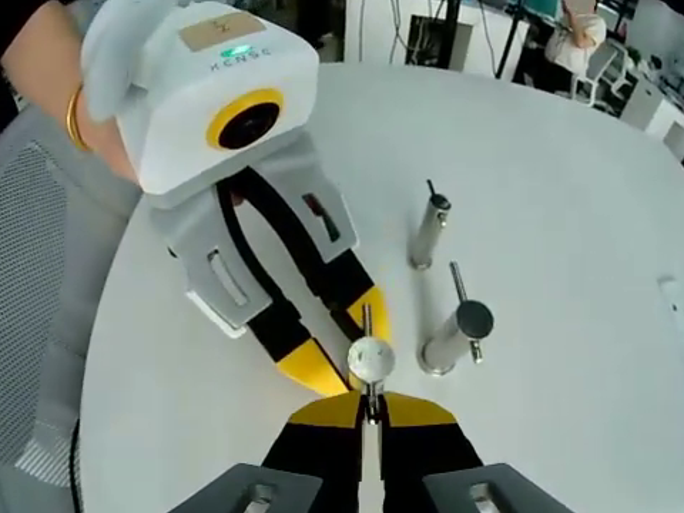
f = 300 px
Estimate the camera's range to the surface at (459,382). 0.166m
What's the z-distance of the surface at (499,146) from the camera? 0.308m
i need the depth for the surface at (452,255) 0.219m
